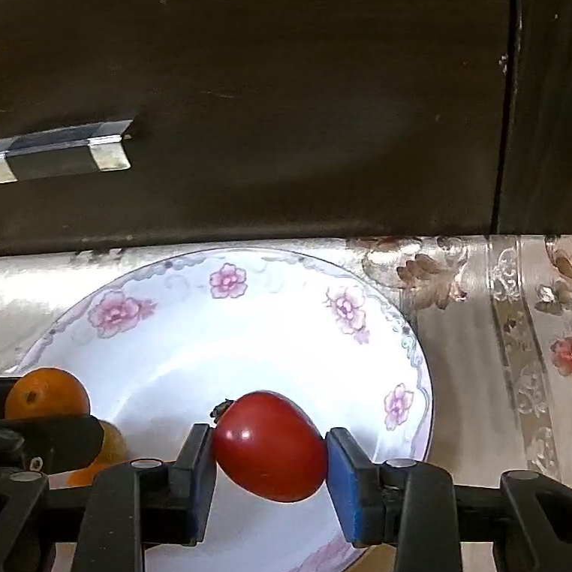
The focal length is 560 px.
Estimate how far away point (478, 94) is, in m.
0.23
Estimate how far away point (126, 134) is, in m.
0.26
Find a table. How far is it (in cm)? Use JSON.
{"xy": [567, 345], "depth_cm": 23.7}
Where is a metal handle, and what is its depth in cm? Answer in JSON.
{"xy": [57, 150], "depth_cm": 26.3}
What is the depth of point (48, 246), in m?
0.33
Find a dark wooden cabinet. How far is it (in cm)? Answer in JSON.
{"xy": [230, 75], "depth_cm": 24.3}
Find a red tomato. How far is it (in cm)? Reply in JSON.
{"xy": [270, 445], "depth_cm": 13.7}
